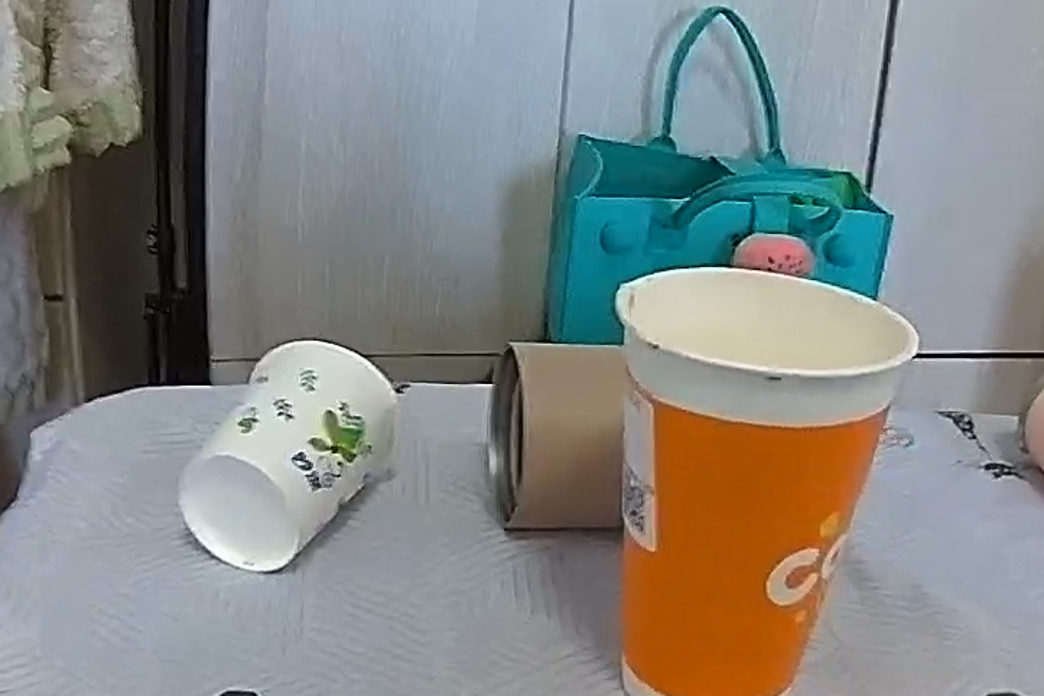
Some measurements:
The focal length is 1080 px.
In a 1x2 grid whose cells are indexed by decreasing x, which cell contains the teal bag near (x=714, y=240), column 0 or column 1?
column 0
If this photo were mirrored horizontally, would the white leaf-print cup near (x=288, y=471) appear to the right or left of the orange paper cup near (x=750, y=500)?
right
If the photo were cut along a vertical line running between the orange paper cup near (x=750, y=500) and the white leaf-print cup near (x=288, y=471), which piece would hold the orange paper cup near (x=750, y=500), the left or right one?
right
